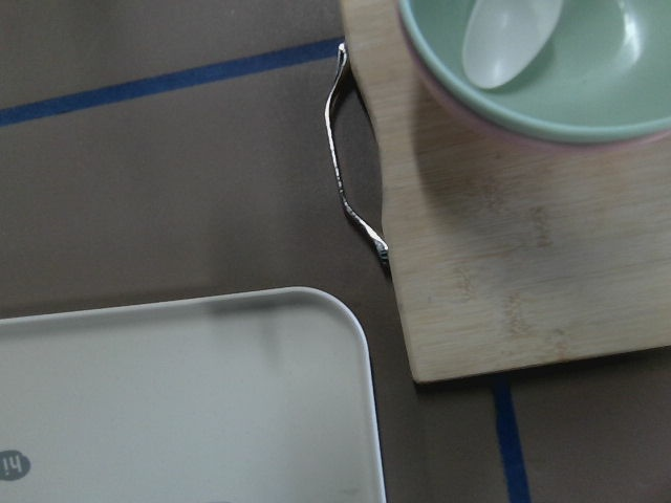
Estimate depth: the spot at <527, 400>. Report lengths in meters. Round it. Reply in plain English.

From the viewpoint of this photo, the spot at <527, 400> is 0.23 m away.

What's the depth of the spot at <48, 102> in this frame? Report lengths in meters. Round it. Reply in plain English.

Measured from the camera, the spot at <48, 102> is 0.28 m away.

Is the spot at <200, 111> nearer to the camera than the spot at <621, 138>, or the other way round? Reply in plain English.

Measured from the camera, the closer of the spot at <621, 138> and the spot at <200, 111> is the spot at <621, 138>.

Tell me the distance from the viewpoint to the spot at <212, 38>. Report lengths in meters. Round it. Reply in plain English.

In camera coordinates, the spot at <212, 38> has a depth of 0.27 m.

